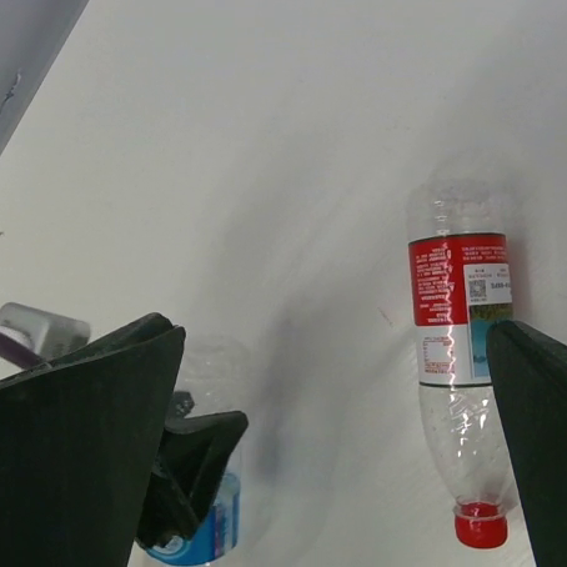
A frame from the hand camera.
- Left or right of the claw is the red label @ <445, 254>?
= right
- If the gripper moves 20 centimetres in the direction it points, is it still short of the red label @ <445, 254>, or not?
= no
